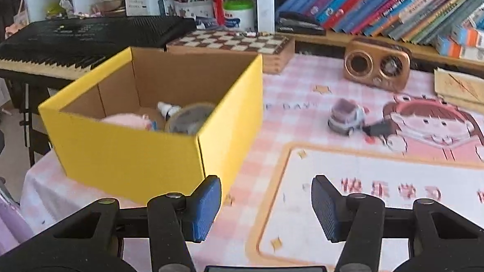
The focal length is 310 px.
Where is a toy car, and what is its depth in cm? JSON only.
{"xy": [348, 116], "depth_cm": 45.4}
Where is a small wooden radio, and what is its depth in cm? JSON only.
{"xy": [373, 62], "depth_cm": 58.7}
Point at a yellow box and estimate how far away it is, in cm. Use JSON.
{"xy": [134, 165], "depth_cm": 30.6}
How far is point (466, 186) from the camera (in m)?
0.353
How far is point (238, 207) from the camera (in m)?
0.348
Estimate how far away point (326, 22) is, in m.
0.805
